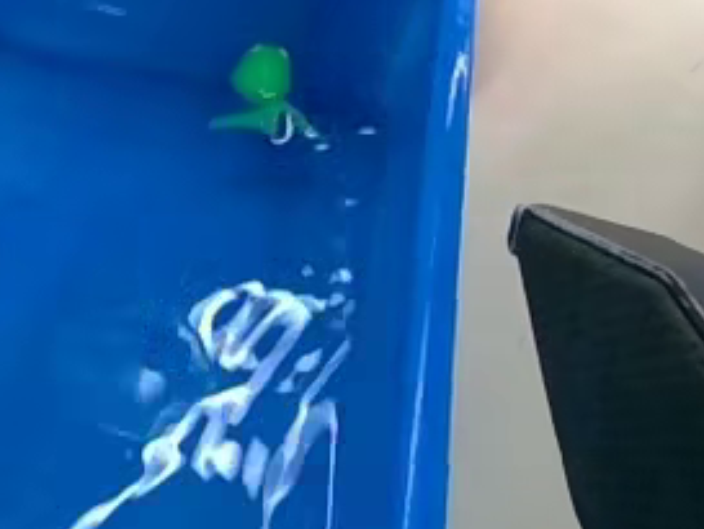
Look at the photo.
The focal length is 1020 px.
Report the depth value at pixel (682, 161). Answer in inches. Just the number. 14.9
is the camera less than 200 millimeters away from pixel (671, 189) nope
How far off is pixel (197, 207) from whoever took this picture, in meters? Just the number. 0.294
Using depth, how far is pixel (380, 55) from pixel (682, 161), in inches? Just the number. 5.2
